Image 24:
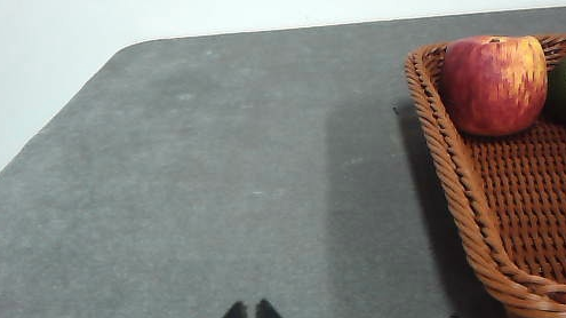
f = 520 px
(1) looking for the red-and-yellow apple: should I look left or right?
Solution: right
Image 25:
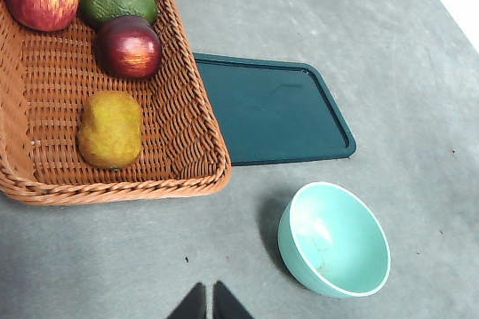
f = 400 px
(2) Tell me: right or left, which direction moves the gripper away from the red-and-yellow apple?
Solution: right
